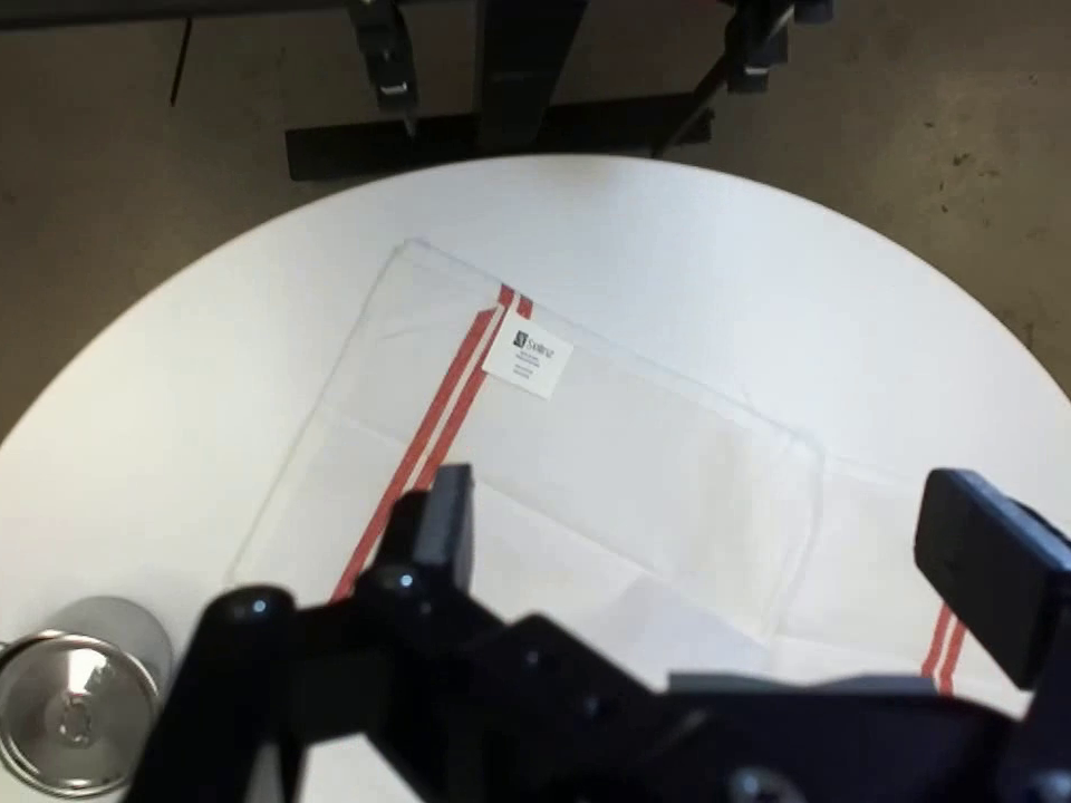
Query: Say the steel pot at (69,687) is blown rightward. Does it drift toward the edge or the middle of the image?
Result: the middle
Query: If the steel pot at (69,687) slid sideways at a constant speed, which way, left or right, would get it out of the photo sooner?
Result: left
